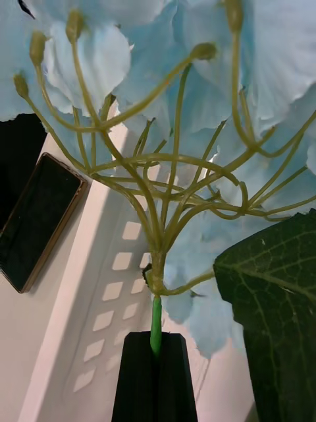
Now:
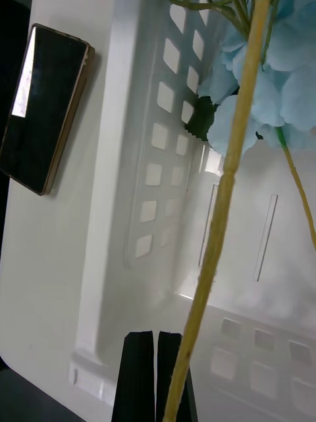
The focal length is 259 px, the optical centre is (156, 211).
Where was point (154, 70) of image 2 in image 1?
[111, 248]
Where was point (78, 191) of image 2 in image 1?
[54, 294]
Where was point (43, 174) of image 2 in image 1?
[26, 274]
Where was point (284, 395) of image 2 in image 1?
out of view
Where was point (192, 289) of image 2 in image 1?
hidden
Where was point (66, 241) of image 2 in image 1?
[35, 336]
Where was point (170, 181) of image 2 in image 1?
[122, 319]
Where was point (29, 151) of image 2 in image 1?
[19, 251]
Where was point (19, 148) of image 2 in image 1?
[11, 246]
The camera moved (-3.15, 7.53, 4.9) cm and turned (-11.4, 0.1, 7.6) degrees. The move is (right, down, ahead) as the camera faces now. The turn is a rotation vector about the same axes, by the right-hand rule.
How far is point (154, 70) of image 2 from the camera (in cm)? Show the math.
Match in image 1: (111, 248)
Lens distortion: small
With the camera's turn undone = (111, 248) rotated by (11.4, -0.1, -7.6) degrees = (113, 202)
Parallax in y = 202 - 70 = 132 px
Pixels from centre = 202 - 211 = -9 px
Depth = (focal length * move down - pixels from centre * move ahead) / parallax = (259 * 7.53 - (-9) * 4.9) / 132 = (1950.27 - (-44.1)) / 132 = 1994.37 / 132 = 15.1 cm
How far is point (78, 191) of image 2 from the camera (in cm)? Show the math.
Match in image 1: (54, 294)
Lens distortion: small
With the camera's turn undone = (54, 294) rotated by (11.4, -0.1, -7.6) degrees = (66, 252)
Parallax in y = 252 - 191 = 61 px
Pixels from centre = 252 - 211 = 41 px
Depth = (focal length * move down - pixels from centre * move ahead) / parallax = (259 * 7.53 - 41 * 4.9) / 61 = (1950.27 - 200.9) / 61 = 1749.37 / 61 = 28.7 cm
